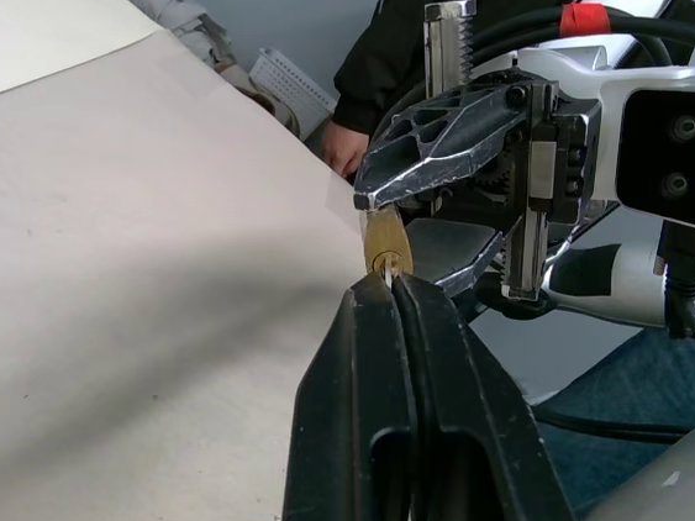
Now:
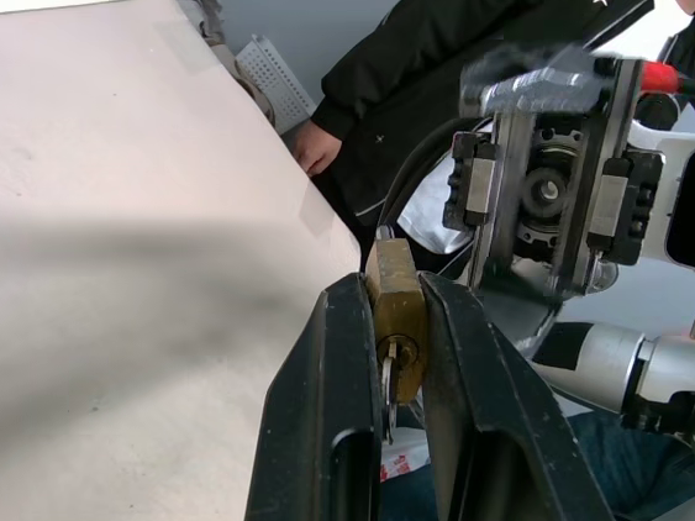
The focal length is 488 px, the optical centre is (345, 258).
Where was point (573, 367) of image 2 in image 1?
[608, 292]
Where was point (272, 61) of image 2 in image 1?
[284, 69]
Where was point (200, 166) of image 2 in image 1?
[221, 179]
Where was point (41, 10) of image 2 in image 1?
[56, 75]
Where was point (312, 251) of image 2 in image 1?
[346, 236]
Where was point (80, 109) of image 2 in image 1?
[103, 151]
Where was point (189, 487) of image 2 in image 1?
[252, 455]
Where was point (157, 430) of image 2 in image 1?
[215, 410]
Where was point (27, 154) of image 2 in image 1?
[64, 198]
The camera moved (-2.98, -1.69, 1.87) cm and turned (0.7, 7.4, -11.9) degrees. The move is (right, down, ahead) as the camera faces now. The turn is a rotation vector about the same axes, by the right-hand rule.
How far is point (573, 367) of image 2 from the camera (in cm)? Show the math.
Same point in image 1: (608, 292)
Lens distortion: small
With the camera's turn undone = (608, 292) rotated by (-0.7, -7.4, 11.9) degrees = (520, 340)
Parallax in x = 520 - 573 = -53 px
Pixels from centre = 520 - 345 = 175 px
Depth = (focal length * move right - pixels from centre * move ahead) / parallax = (488 * (-2.98) - 175 * 1.87) / (-53) = (-1454.24 - 327.25) / (-53) = -1781.49 / (-53) = 33.6 cm
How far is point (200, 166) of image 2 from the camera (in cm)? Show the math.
Same point in image 1: (221, 179)
Lens distortion: small
With the camera's turn undone = (221, 179) rotated by (-0.7, -7.4, 11.9) degrees = (172, 151)
Parallax in x = 172 - 200 = -28 px
Pixels from centre = 172 - 345 = -173 px
Depth = (focal length * move right - pixels from centre * move ahead) / parallax = (488 * (-2.98) - (-173) * 1.87) / (-28) = (-1454.24 - (-323.51)) / (-28) = -1130.73 / (-28) = 40.4 cm
